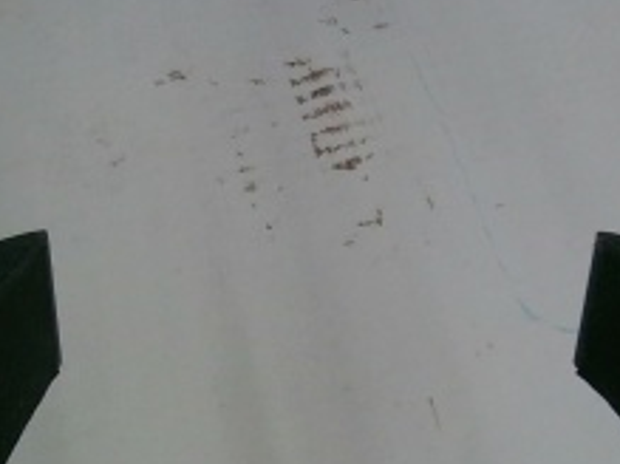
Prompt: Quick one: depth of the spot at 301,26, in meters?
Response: 0.351 m

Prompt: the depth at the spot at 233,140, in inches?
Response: 12.5 in

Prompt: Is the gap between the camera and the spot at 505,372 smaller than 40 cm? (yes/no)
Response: Yes

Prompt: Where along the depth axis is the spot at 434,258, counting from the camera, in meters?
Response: 0.319 m

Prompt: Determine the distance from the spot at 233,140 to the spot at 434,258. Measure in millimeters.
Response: 120 mm

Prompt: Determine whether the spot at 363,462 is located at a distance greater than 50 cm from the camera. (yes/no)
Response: No

